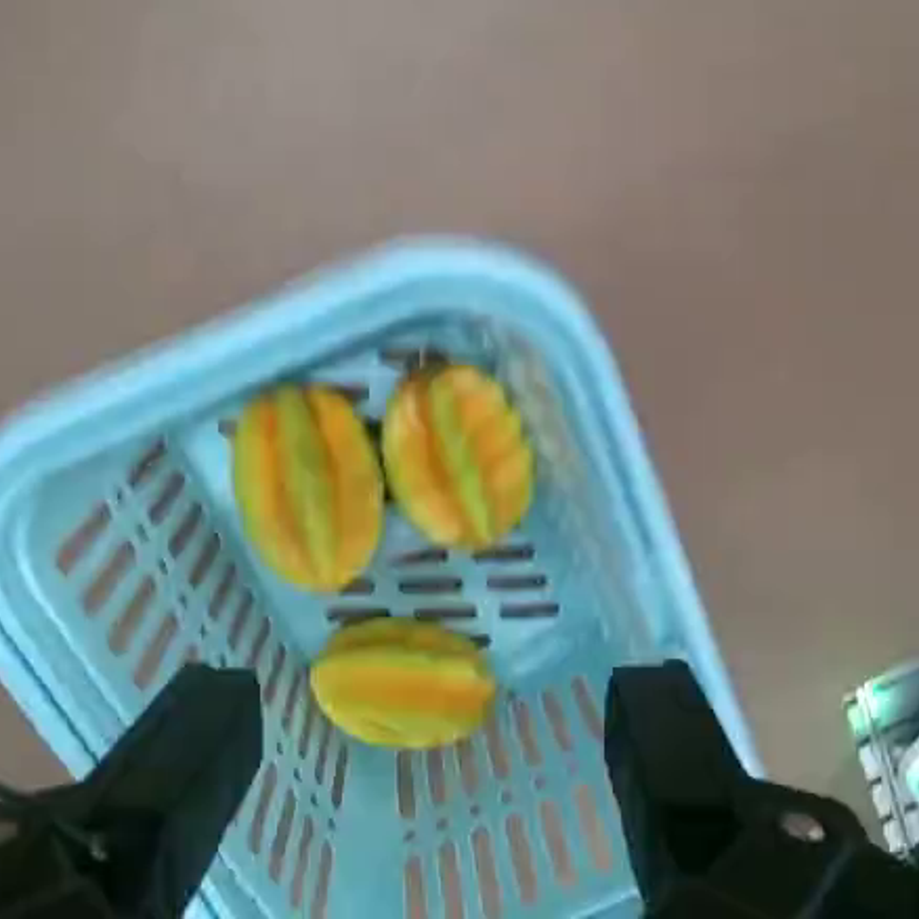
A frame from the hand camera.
Question: What's the grasp width for the fruit near (307, 466)?
Answer: 7.1 centimetres.

Question: What's the depth of the fruit near (307, 466) in this frame?
Answer: 37.8 centimetres.

